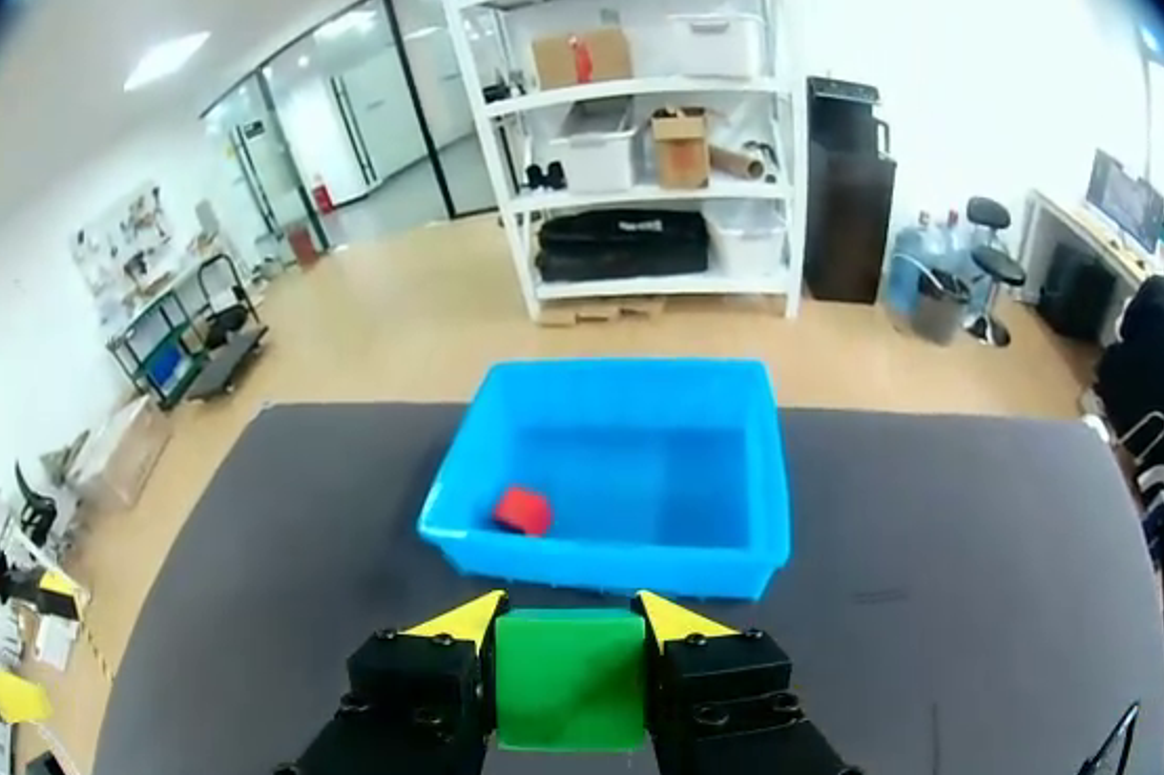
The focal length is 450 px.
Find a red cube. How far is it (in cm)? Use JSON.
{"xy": [524, 509], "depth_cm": 31.7}
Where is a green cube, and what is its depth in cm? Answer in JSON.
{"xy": [568, 681], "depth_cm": 8.7}
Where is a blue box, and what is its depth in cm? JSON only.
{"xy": [604, 563], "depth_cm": 25.5}
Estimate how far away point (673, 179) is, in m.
1.314
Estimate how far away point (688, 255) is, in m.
1.641
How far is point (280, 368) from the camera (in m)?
2.135
